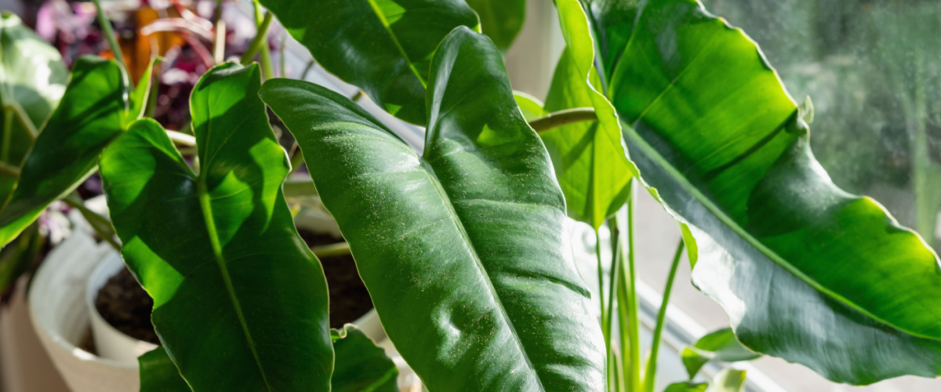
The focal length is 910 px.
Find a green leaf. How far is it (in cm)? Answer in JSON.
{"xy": [714, 350], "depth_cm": 65.3}
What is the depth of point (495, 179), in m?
0.471
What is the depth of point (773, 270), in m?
0.522
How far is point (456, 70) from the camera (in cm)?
51.1
